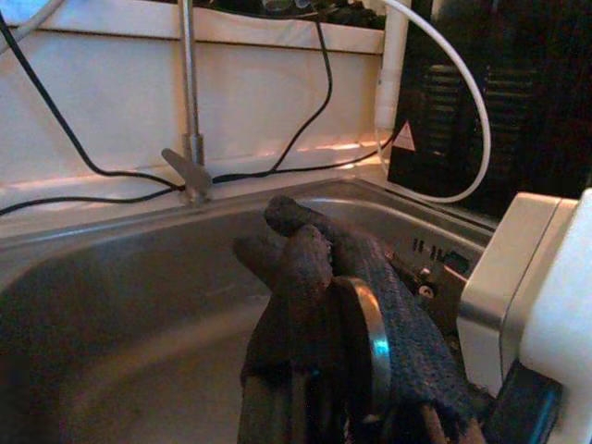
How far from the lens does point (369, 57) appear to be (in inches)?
25.66

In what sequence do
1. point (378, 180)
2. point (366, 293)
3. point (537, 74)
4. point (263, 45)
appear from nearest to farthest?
point (366, 293) < point (537, 74) < point (263, 45) < point (378, 180)

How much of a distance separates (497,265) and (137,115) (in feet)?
1.533

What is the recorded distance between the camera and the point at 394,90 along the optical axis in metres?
0.569

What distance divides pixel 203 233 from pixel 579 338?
17.20 inches

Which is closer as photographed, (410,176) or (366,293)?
(366,293)

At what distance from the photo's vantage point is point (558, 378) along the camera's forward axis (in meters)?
0.075

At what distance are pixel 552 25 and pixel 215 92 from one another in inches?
15.90

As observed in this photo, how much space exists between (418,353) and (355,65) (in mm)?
653

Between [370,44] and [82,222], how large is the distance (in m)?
0.514

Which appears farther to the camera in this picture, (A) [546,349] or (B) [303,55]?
(B) [303,55]

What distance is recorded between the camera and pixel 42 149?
418mm

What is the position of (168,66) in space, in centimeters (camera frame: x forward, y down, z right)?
(46.4, -19.6, -16.4)

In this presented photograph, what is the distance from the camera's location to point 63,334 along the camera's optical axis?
1.239 feet

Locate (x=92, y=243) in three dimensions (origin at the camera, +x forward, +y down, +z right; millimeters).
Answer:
(394, 22, -221)

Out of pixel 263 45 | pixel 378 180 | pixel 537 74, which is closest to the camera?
pixel 537 74

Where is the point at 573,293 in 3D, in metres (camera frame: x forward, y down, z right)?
(0.075, 0.014, 0.055)

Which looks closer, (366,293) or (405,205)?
(366,293)

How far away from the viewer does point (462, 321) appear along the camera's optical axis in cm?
10.0

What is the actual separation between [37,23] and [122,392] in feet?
1.282

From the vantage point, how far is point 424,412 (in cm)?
5.5

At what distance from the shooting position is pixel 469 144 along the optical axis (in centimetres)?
48.4

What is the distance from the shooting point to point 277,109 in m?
0.587
